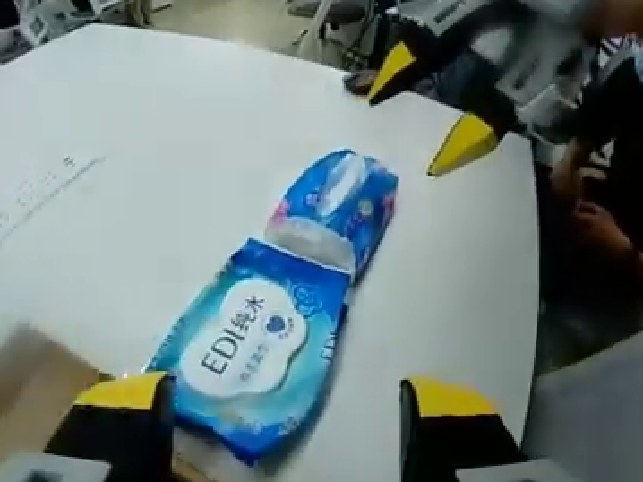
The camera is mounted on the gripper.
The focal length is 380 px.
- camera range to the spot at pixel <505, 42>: 19.1cm.
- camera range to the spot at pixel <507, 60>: 18.9cm.
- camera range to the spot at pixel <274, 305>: 29.6cm.
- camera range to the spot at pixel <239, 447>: 20.8cm.
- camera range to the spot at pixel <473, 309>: 35.9cm.
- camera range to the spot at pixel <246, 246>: 32.8cm.
